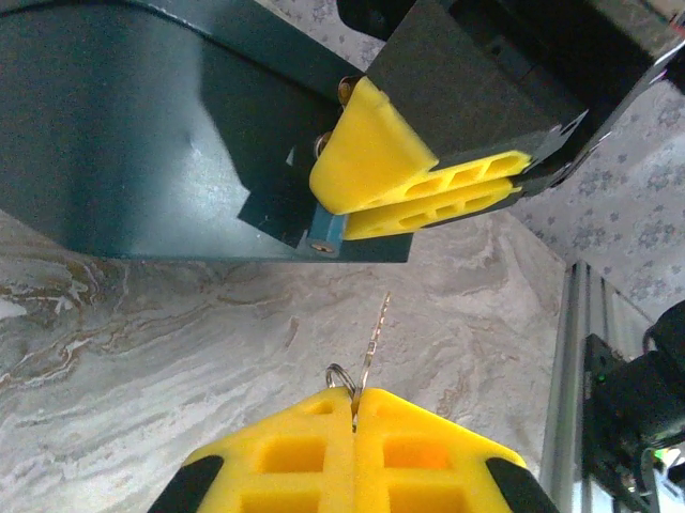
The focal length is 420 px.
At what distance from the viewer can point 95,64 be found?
0.087 metres

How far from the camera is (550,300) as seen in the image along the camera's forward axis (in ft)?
1.661

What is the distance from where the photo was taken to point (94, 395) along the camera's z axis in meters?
0.182

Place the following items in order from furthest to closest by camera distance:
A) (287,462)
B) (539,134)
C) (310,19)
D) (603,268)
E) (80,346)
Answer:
(310,19) > (603,268) > (80,346) > (539,134) > (287,462)

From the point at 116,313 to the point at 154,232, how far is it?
0.463 ft

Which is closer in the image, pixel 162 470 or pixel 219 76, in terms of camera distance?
pixel 219 76

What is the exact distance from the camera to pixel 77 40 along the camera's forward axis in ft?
0.286

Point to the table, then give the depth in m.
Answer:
(161, 343), 0.214 m

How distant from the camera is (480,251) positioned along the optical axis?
489 mm

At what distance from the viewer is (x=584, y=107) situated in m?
0.104

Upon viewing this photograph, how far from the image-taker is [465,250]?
18.50 inches

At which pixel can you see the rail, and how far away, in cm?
(567, 364), 42.2 cm

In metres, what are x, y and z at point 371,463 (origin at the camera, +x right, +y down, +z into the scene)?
(0.005, 0.031, 0.063)

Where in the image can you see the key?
(369, 347)

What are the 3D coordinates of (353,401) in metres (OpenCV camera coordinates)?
(0.003, 0.029, 0.084)

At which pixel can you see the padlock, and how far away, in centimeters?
(326, 230), 11.9 centimeters

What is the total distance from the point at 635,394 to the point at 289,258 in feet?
1.216

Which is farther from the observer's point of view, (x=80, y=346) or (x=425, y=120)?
(x=80, y=346)

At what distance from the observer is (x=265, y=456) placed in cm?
7.0

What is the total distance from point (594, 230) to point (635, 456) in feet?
1.214

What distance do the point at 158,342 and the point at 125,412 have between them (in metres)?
0.038
